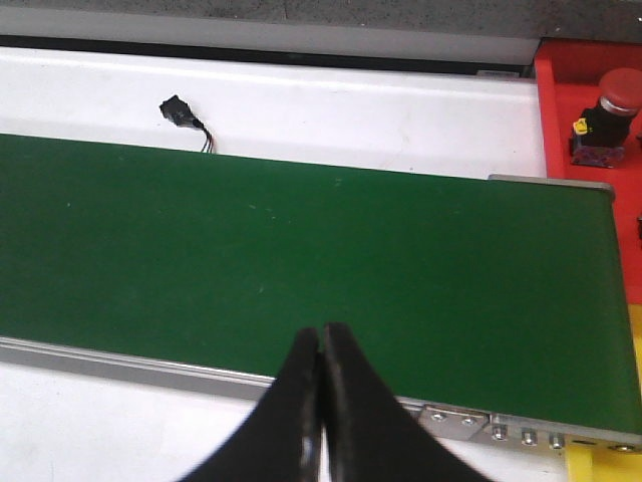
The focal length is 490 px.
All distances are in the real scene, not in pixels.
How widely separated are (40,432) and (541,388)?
314 mm

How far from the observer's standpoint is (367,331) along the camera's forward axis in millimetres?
280

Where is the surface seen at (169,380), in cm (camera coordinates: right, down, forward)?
(-9.6, 9.3, 30.6)

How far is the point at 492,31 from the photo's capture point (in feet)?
1.362

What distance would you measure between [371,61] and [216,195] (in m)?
0.241

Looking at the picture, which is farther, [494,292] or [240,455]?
[494,292]

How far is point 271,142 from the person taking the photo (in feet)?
1.451

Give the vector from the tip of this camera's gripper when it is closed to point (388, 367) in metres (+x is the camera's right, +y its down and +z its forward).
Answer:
(0.034, 0.043, 0.152)

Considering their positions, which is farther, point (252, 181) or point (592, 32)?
point (592, 32)

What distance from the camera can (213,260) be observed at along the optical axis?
309mm

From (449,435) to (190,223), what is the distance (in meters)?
0.209

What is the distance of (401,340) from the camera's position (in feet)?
0.905

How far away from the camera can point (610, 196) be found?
31.6 centimetres

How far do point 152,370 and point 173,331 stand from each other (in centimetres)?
2.4

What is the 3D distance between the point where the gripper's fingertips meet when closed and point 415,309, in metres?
0.176

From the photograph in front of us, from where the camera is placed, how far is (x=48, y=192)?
1.124ft

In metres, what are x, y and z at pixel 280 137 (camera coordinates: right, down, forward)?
(-0.040, -0.085, 0.445)

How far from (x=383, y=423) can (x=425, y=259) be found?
23.3 centimetres

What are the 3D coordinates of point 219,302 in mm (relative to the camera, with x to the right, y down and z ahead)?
(-63, 43, 295)

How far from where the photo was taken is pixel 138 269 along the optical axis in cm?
30.9

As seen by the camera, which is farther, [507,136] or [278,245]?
[507,136]

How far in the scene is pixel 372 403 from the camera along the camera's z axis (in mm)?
79

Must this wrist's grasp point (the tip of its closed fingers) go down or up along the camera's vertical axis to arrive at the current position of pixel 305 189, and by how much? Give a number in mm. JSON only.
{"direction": "up", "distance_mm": 60}

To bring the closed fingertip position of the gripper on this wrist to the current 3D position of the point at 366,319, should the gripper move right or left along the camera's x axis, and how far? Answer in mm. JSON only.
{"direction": "right", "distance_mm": 24}

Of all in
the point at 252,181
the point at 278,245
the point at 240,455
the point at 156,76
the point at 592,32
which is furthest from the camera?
the point at 156,76

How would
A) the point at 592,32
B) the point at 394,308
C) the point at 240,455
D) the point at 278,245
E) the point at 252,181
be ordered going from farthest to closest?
the point at 592,32 → the point at 252,181 → the point at 278,245 → the point at 394,308 → the point at 240,455

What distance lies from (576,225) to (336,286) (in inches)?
6.02
